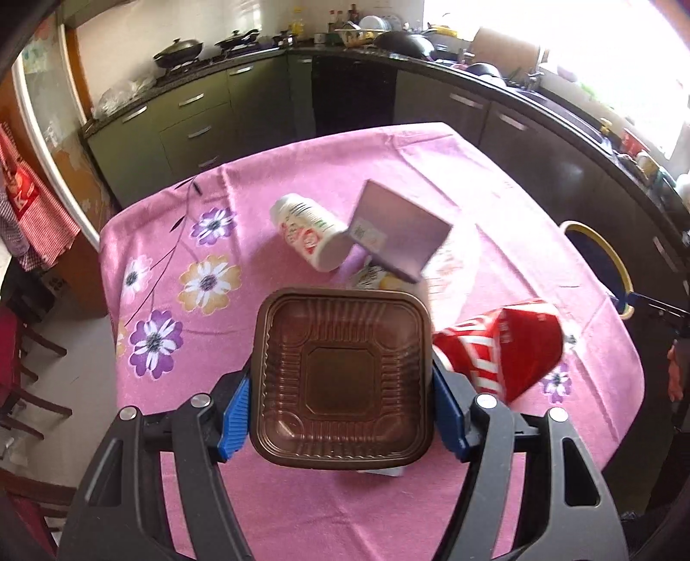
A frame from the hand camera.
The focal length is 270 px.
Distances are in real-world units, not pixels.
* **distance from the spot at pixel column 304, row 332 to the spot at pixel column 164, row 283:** 22.8 cm.
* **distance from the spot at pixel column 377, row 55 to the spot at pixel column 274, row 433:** 118.3 cm.
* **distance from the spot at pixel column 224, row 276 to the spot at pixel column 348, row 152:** 25.2 cm.
